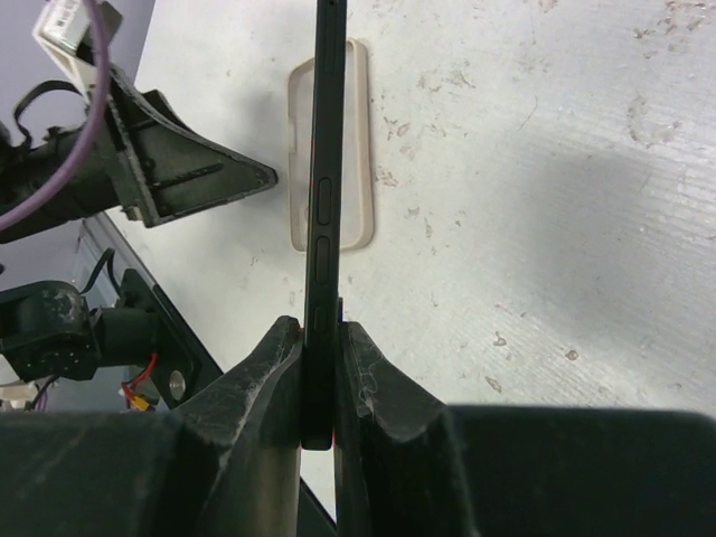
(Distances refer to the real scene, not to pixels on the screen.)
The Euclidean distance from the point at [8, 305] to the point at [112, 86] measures 25.3cm.
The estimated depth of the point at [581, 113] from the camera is 24.4cm.
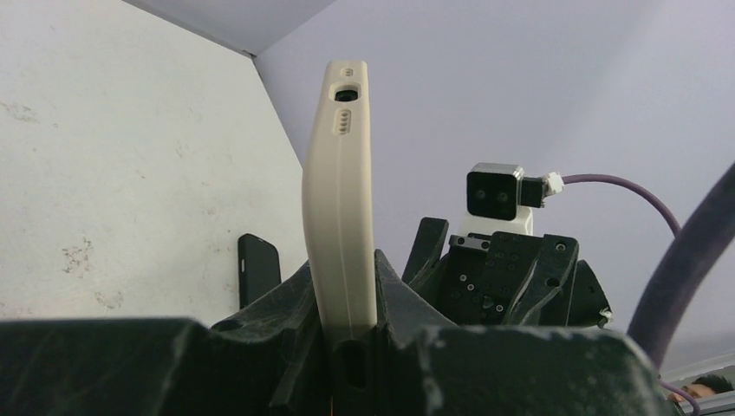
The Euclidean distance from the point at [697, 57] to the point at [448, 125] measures 45.1cm.
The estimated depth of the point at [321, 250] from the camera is 7.1cm.
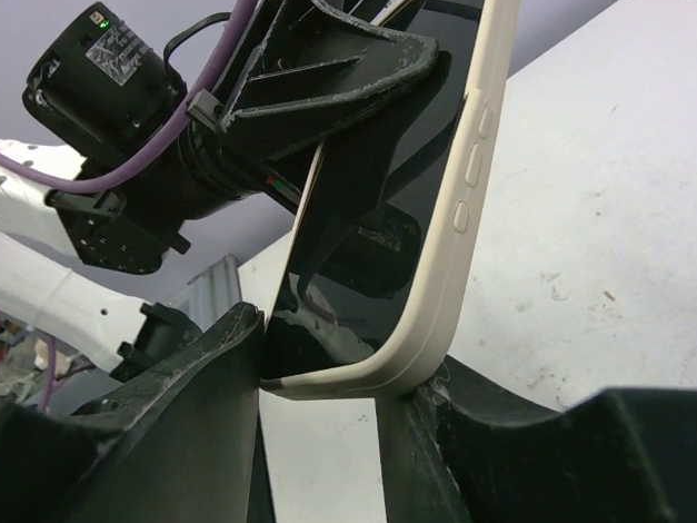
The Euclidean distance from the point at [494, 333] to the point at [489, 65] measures 36.4cm.
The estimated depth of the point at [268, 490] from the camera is 45.3cm.
